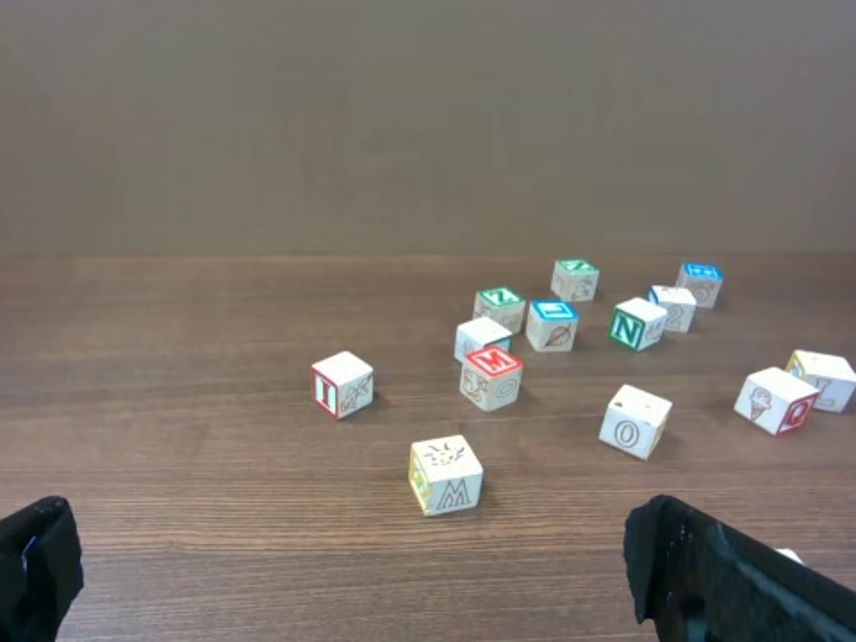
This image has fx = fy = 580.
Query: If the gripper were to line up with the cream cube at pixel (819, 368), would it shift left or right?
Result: right
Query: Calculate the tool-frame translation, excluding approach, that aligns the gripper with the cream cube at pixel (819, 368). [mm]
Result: right: 312 millimeters, down: 128 millimeters
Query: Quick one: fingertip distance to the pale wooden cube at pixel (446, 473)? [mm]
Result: about 221 millimeters
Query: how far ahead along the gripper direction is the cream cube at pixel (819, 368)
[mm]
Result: about 269 millimeters
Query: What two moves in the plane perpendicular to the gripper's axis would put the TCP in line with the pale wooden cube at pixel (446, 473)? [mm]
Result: right: 44 millimeters, down: 134 millimeters
